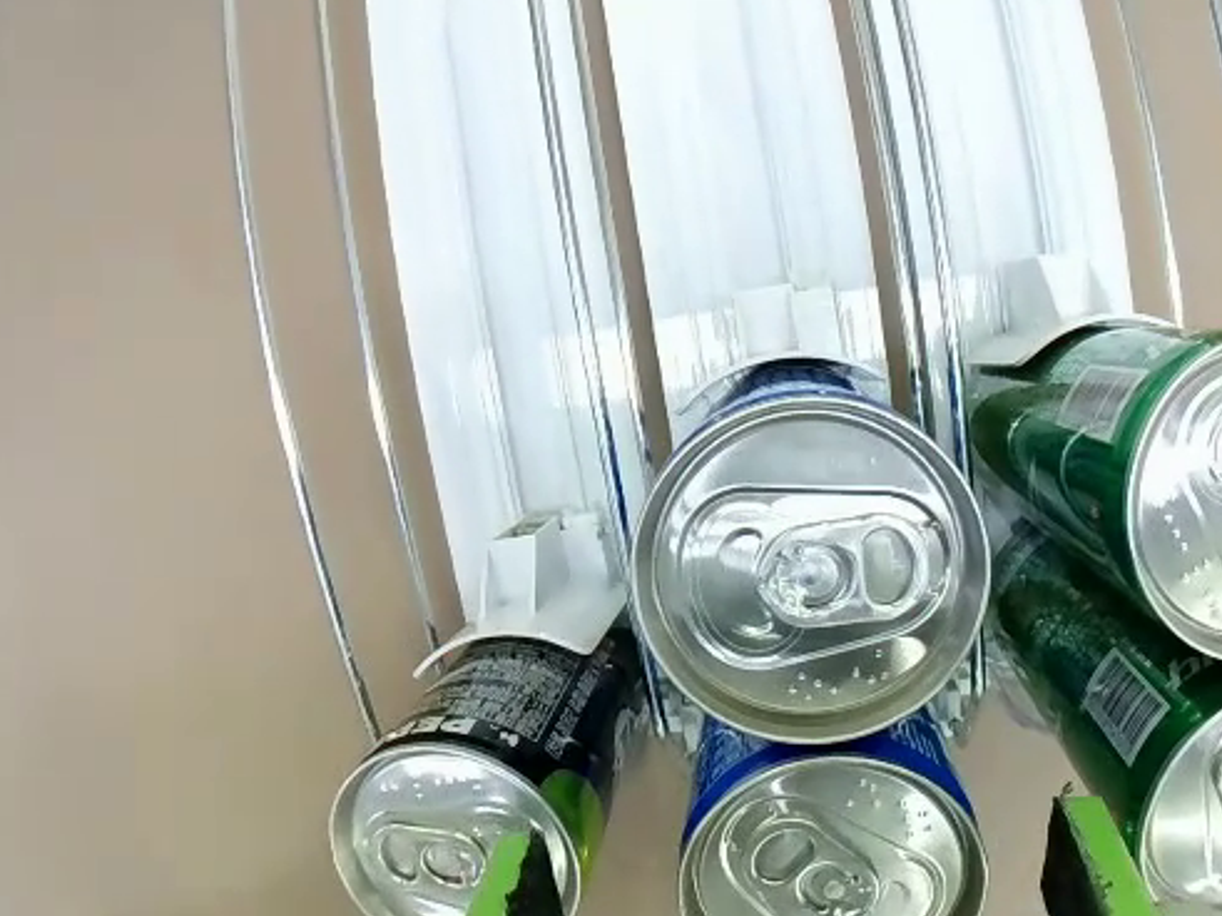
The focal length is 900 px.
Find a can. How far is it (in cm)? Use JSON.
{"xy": [834, 862], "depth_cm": 14.0}
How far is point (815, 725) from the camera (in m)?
0.132
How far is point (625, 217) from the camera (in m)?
0.239
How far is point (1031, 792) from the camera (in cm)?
29.2
